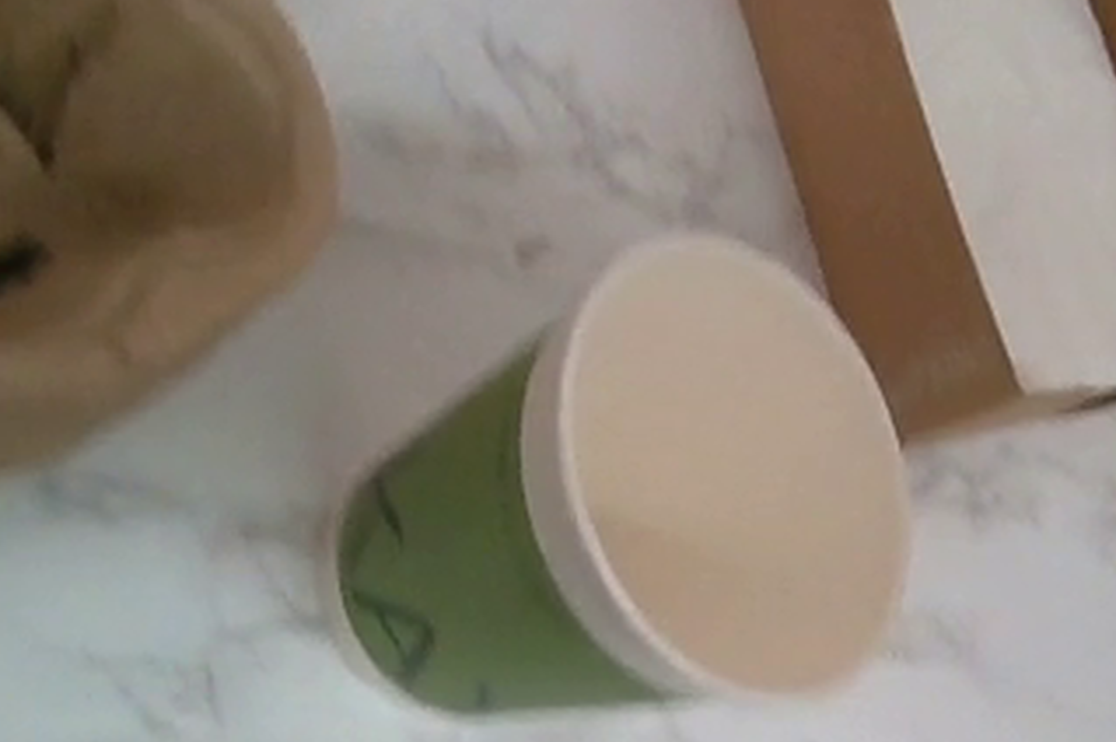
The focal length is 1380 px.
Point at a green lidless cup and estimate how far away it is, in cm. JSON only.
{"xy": [505, 561], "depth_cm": 24.2}
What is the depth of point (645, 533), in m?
0.234
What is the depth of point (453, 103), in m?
0.363
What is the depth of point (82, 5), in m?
0.234
